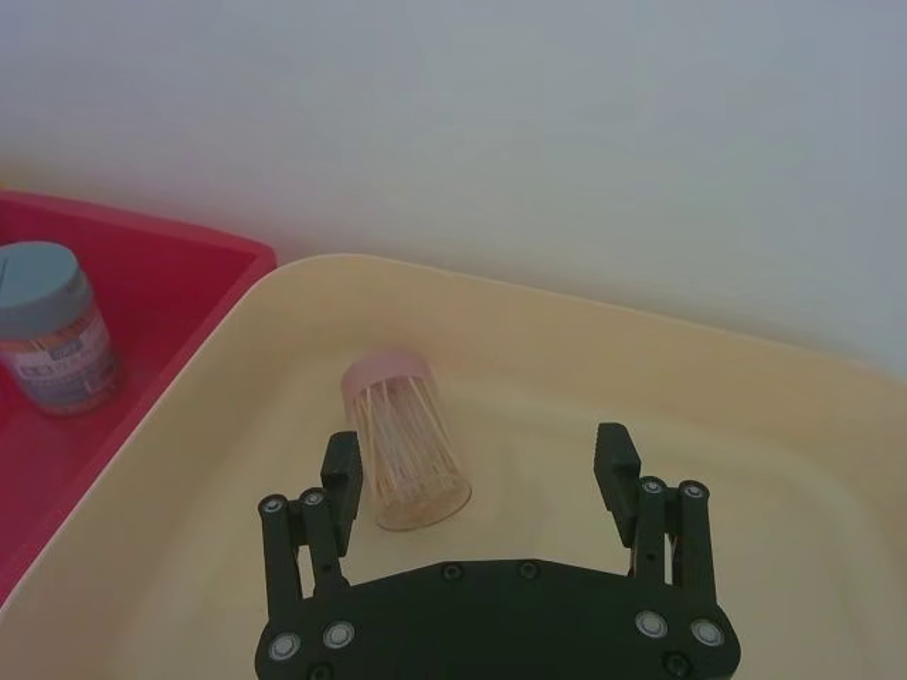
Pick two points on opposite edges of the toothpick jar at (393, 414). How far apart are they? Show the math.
Actual size ≈ 9.4 cm
Endpoints: (373, 352), (430, 525)
Size in pixels = √((430 - 373)² + (525 - 352)²) = 182 px
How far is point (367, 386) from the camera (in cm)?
28.0
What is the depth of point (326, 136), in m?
0.315
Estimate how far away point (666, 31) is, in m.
0.235
